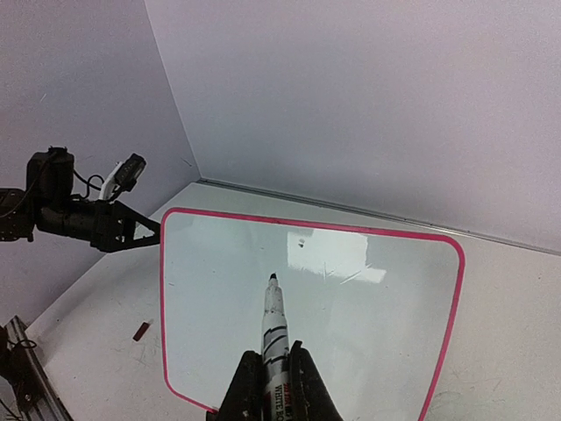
As far as I can tell, point (x=392, y=73) is 491 millimeters from the camera.
The camera is separated from point (x=222, y=340) by 336 millimeters.
The distance from the camera to point (x=252, y=59) is 646 millimeters.
In camera coordinates, point (x=496, y=344) has a depth of 353 millimeters.
